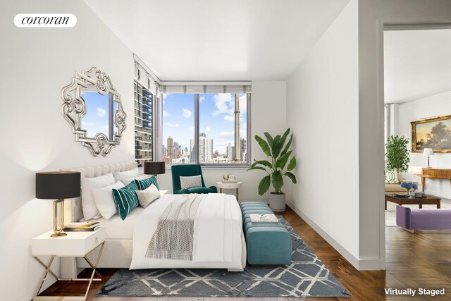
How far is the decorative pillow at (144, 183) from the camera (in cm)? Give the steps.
Endpoints: (136, 186), (157, 181)
True size ≈ 28.6 cm
Size in pixels = √((157 - 136)² + (186 - 181)²) = 22 px
Focal length ≈ 260 px
Distance from the camera = focal length × true size / size in pixels = 260 × 28.6 / 22 = 338.0 cm
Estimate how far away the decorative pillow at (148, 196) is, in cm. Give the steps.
Endpoints: (138, 200), (159, 191)
True size ≈ 28.0 cm
Size in pixels = √((159 - 138)² + (200 - 191)²) = 23 px
Distance from the camera = focal length × true size / size in pixels = 260 × 28.0 / 23 = 316.5 cm
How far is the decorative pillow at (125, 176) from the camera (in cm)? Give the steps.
Endpoints: (115, 179), (141, 173)
True size ≈ 35.3 cm
Size in pixels = √((141 - 115)² + (179 - 173)²) = 27 px
Distance from the camera = focal length × true size / size in pixels = 260 × 35.3 / 27 = 339.9 cm
